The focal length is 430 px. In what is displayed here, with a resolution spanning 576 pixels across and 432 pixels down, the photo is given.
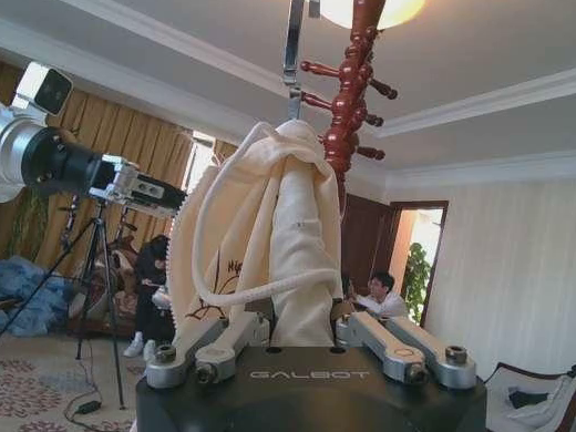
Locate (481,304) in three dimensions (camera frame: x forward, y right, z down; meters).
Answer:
(4.141, 1.823, 0.831)

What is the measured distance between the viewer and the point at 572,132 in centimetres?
335.9

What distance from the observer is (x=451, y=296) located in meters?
4.472

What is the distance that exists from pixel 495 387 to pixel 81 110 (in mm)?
4969

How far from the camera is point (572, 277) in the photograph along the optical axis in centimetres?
349.9

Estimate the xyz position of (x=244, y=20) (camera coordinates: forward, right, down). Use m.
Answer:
(3.116, -0.318, -1.427)

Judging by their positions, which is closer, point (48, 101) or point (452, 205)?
point (48, 101)

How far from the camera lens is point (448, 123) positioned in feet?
12.336

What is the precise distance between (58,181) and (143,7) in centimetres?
339.3

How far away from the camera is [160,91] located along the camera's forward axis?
447.7 centimetres

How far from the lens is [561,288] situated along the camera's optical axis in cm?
355.5

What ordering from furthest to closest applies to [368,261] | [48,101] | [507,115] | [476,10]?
[368,261] → [507,115] → [476,10] → [48,101]

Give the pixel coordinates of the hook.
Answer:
(292, 30)

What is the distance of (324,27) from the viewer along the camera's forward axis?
294.1 centimetres

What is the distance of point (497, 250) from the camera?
13.604ft

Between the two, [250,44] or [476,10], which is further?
[250,44]

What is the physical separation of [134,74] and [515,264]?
13.457 feet

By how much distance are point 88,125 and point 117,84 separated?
852mm
